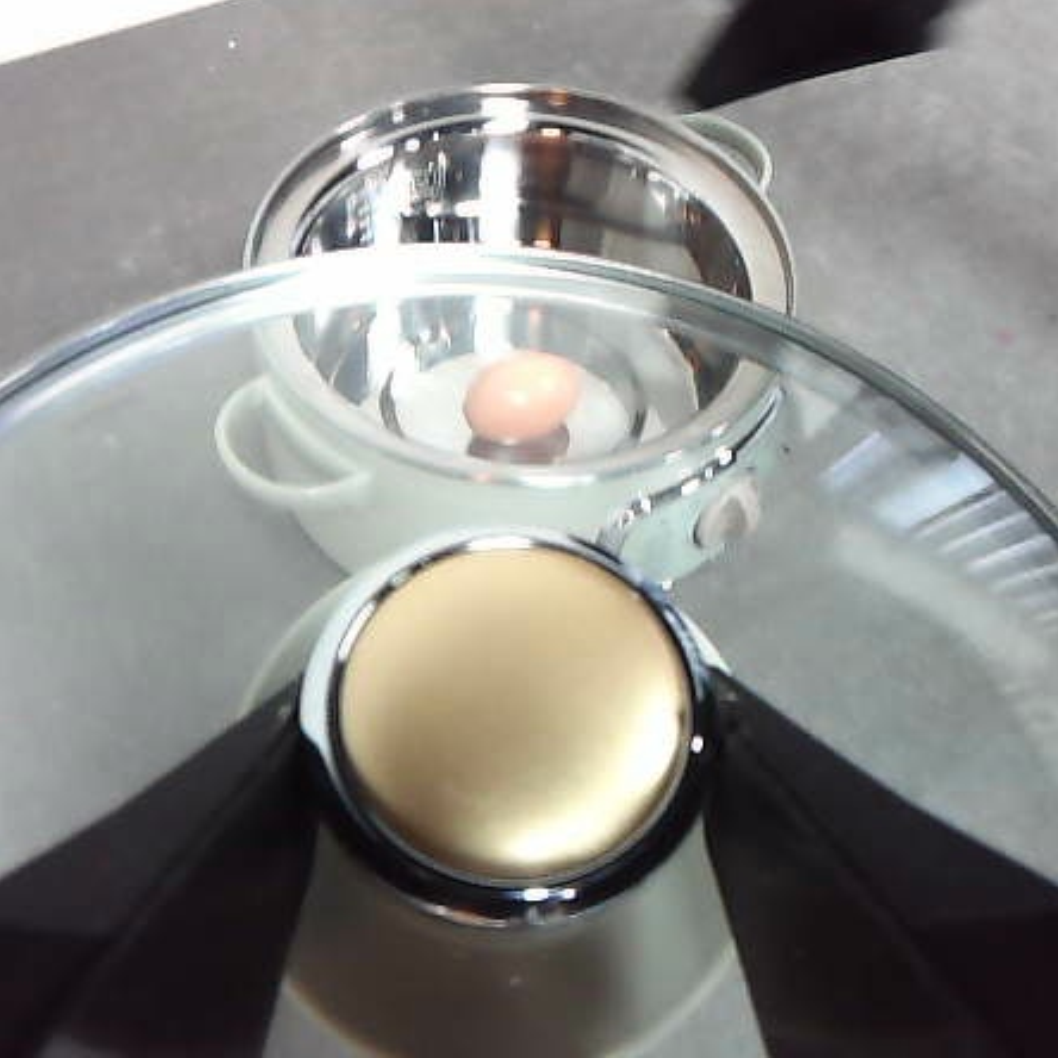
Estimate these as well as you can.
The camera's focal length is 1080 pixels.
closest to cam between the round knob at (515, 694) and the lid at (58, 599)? The round knob.
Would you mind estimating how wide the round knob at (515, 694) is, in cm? 3.4 centimeters.
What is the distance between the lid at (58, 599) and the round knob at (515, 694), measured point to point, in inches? 17.9 inches.
